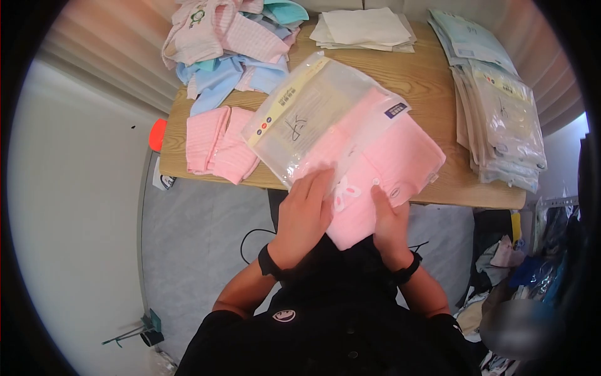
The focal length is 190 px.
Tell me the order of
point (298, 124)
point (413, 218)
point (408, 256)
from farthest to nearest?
point (413, 218)
point (298, 124)
point (408, 256)

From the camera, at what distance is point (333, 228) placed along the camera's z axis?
0.32 meters

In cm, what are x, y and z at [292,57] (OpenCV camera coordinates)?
(-3.1, -35.0, 46.4)

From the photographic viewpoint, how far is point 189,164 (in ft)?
1.47

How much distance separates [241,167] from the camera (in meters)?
0.41

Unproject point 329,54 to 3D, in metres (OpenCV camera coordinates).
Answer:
(0.073, -0.353, 0.447)

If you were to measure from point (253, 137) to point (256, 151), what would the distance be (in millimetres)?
32

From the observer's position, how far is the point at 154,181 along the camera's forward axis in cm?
157.2

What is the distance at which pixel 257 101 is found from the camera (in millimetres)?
471

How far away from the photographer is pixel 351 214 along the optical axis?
0.32 metres

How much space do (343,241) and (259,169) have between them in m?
0.25

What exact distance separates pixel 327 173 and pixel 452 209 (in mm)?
1117

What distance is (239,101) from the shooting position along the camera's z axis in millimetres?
481

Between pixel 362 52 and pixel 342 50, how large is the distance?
0.187 ft

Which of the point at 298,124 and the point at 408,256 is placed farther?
the point at 298,124

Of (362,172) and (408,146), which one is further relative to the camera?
(362,172)

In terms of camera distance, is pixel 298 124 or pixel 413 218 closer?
pixel 298 124

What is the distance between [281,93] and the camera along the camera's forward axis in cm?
38.4

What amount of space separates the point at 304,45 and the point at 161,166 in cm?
60.3

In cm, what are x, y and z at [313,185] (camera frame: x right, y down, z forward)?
(1.5, 0.6, 28.9)

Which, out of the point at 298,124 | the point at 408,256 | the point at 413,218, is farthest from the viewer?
the point at 413,218

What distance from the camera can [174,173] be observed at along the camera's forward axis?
50.4cm

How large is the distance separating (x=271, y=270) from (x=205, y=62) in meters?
0.56
